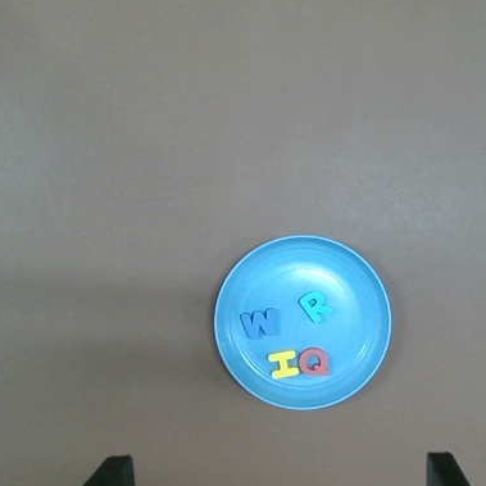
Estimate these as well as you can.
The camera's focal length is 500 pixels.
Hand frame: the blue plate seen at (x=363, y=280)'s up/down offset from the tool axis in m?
Up: 0.013 meters.
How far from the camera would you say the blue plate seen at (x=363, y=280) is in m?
About 0.566 meters.
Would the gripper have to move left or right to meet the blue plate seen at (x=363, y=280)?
Right.
